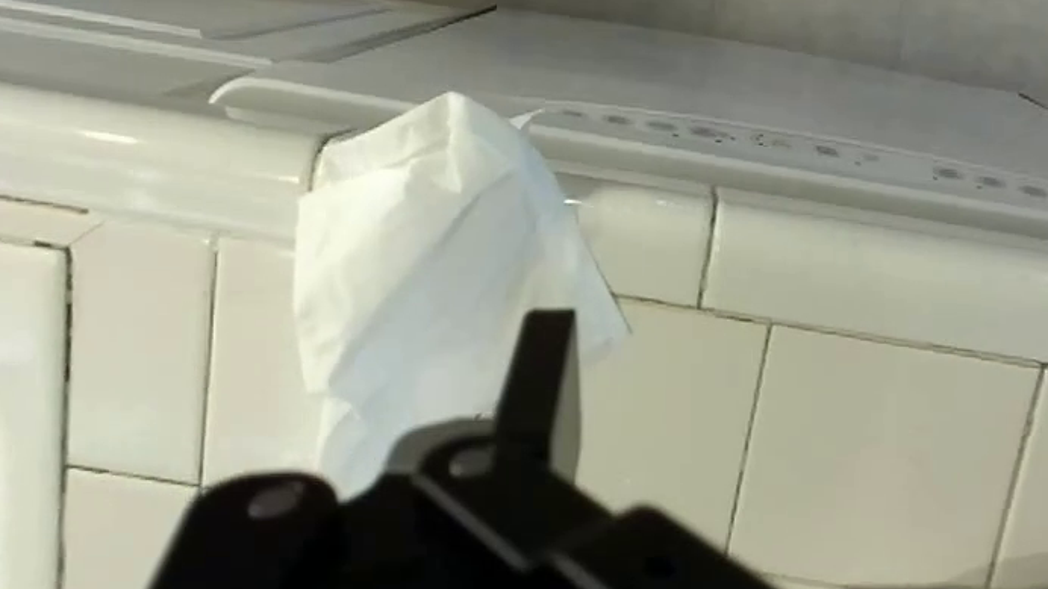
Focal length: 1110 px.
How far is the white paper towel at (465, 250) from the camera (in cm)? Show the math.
Physical span ~ 10.9 cm
Endpoints: (297, 344), (564, 195)
Apparent span = sqrt((564 - 297)**2 + (344 - 195)**2) = 306 px
Distance = focal length * physical span / apparent span = 1110 * 10.9 / 306 = 39.5 cm
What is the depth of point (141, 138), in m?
0.431
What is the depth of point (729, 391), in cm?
44.9
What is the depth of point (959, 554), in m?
0.462
